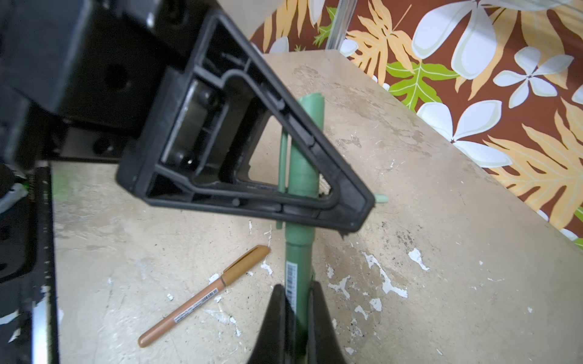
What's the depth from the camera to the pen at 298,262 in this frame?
8.3 cm
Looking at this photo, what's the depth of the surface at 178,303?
20.8 cm
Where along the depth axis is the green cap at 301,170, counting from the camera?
8.1 cm
